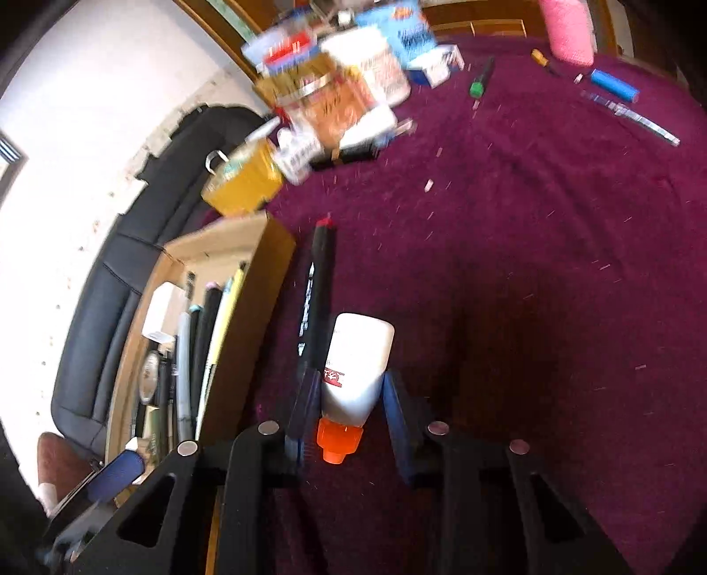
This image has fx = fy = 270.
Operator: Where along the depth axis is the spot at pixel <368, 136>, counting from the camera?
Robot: Roughly 23.0 centimetres
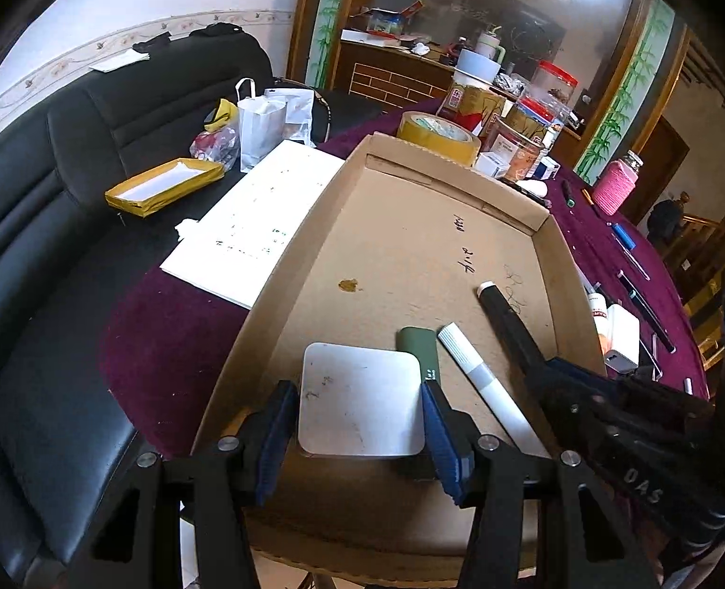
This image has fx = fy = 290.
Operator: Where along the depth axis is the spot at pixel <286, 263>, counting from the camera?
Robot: Roughly 13.5 centimetres
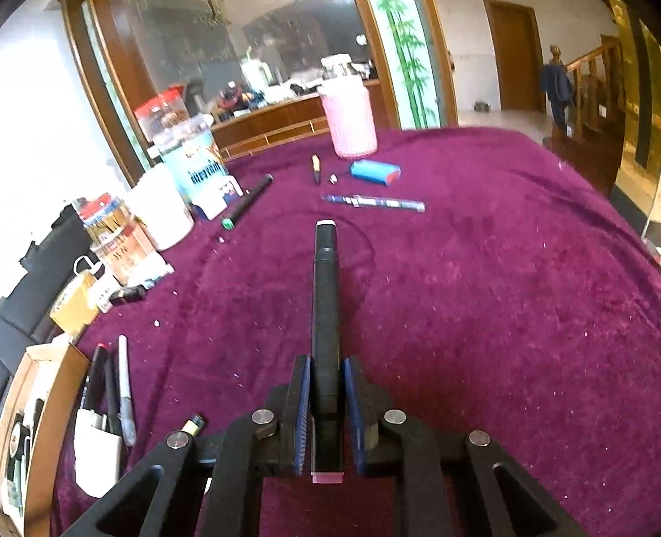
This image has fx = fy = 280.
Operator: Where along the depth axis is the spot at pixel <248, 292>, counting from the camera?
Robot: Roughly 25.1 centimetres
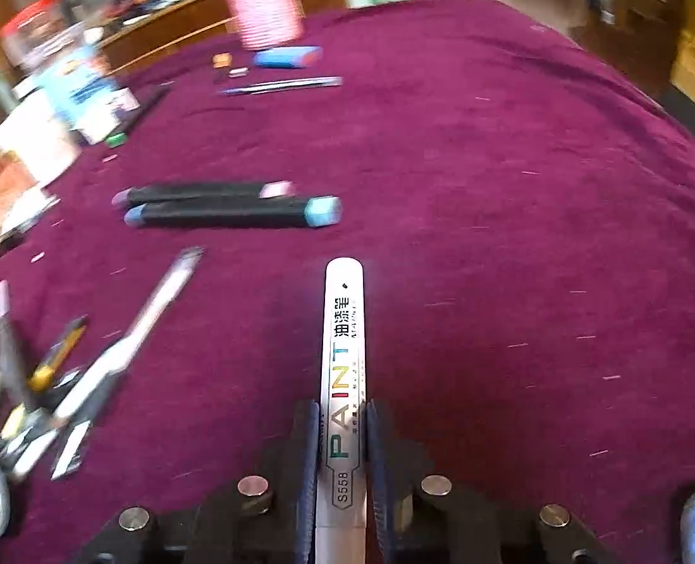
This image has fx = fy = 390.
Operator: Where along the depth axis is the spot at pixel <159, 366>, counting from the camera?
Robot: Roughly 16.7 centimetres
